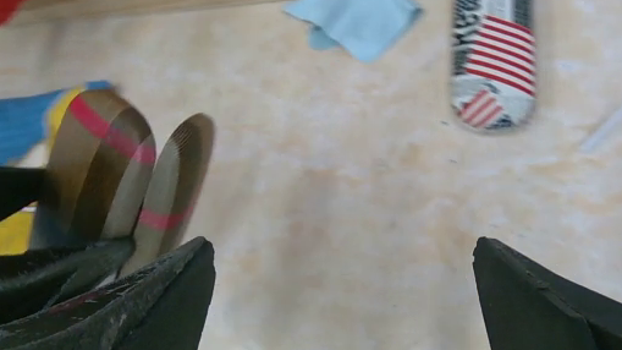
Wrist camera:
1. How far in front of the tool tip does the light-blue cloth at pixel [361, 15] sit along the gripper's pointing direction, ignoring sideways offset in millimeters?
321
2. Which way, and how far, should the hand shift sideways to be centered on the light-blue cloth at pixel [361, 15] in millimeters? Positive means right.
6
